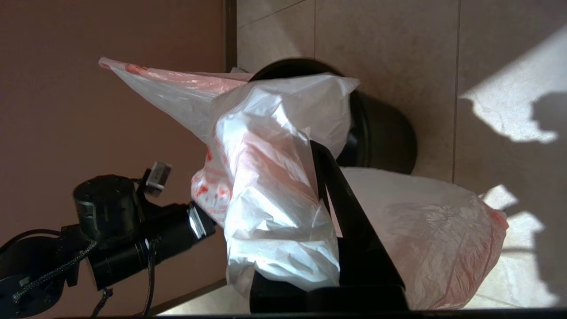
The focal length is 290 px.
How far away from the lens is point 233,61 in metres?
0.887

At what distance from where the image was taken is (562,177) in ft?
1.262

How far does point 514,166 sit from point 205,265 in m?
0.767

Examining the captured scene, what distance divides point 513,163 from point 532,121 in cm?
6.4

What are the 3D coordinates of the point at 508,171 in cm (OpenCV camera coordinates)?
(34.2, 1.8, 42.5)

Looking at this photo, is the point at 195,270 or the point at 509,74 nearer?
the point at 509,74

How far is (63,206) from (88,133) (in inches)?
6.22

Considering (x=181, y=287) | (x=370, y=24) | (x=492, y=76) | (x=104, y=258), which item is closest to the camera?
(x=104, y=258)

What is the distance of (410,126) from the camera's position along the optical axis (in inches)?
20.33

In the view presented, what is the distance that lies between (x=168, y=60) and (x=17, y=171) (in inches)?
15.43

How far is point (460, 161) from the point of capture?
46.9 cm

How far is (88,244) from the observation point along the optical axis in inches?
12.61

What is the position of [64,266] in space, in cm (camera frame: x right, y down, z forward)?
(-23.5, 11.6, 30.4)

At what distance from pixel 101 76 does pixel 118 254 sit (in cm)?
45.8

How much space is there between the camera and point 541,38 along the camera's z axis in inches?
15.55

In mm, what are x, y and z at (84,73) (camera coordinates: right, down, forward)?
(-418, -182, 595)

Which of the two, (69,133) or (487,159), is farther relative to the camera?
(69,133)

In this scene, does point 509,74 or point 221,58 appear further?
point 221,58

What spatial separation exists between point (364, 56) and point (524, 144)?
1.052ft

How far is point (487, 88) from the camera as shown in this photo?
440 mm

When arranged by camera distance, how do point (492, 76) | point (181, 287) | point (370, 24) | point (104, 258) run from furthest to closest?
1. point (181, 287)
2. point (370, 24)
3. point (492, 76)
4. point (104, 258)

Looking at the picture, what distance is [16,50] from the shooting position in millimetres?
519

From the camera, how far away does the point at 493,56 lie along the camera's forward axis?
43.4cm
